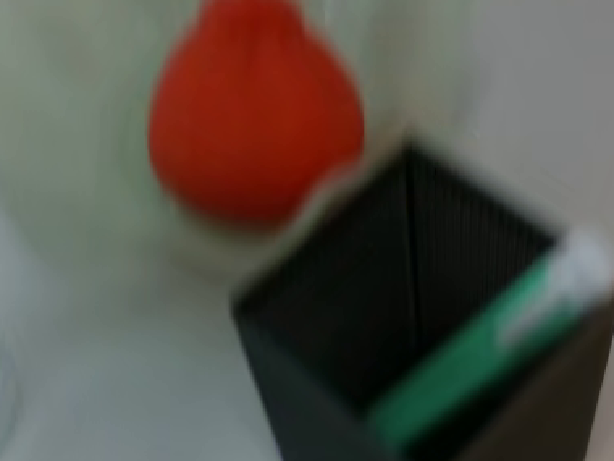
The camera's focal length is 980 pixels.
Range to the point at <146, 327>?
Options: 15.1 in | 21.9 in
15.1 in
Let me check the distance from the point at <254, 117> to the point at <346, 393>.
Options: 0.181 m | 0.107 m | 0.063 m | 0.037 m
0.107 m
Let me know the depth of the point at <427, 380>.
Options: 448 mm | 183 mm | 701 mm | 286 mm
286 mm
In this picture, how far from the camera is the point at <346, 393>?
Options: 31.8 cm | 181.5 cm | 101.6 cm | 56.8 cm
31.8 cm
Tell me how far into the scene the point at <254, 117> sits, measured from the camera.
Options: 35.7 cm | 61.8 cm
35.7 cm
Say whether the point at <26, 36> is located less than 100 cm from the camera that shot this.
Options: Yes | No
Yes
